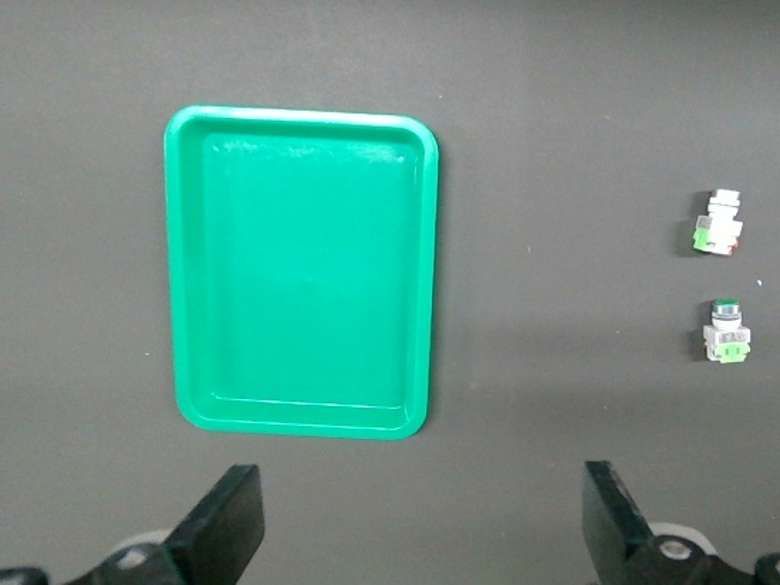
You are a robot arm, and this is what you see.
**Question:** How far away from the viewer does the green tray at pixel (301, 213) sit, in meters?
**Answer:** Roughly 0.567 m.

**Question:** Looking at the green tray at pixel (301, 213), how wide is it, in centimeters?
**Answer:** Roughly 26.6 cm.

